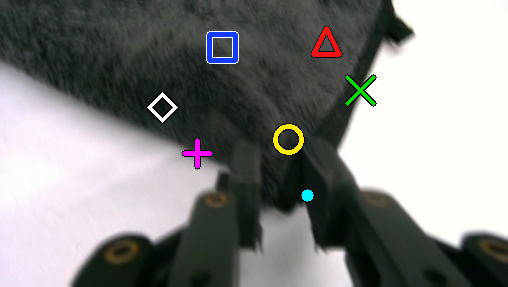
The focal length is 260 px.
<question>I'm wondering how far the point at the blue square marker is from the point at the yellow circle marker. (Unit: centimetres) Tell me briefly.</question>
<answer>4.2 cm</answer>
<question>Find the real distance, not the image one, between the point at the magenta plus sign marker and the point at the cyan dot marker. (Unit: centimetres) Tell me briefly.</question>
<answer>Looks like 4.3 cm.</answer>
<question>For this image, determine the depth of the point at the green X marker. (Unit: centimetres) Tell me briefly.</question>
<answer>11.1 cm.</answer>
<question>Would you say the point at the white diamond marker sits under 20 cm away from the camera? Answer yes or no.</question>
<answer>Yes</answer>
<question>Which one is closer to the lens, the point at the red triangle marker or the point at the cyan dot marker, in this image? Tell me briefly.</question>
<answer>Looks like the point at the cyan dot marker.</answer>
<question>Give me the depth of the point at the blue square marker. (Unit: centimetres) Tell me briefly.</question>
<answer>9.6 cm from the camera.</answer>
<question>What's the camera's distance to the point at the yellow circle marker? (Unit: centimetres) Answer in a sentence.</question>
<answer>I'd say 9.4 cm.</answer>
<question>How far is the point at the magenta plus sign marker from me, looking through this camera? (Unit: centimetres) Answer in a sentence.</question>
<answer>It's roughly 9.8 cm from the lens.</answer>
